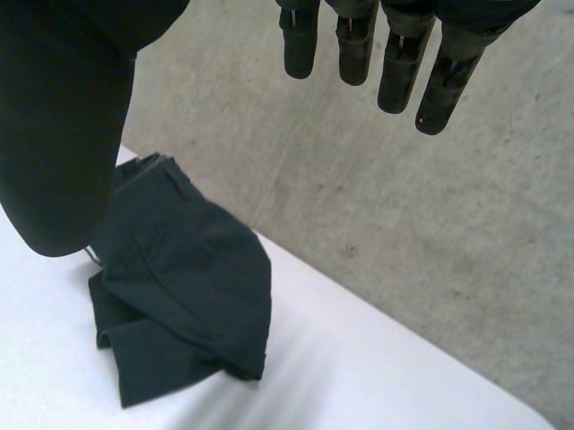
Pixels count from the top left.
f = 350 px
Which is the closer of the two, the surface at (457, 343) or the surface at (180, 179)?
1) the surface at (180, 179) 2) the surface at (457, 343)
1)
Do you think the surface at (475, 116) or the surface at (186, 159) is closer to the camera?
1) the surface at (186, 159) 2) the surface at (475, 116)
2)
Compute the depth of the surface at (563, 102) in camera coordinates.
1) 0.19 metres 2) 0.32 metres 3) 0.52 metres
3)
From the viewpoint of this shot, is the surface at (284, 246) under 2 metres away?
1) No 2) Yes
2)
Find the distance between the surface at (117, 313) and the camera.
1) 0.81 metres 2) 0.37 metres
2)
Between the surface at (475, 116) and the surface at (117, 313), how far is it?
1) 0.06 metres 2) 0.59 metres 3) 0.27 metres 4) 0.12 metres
2)
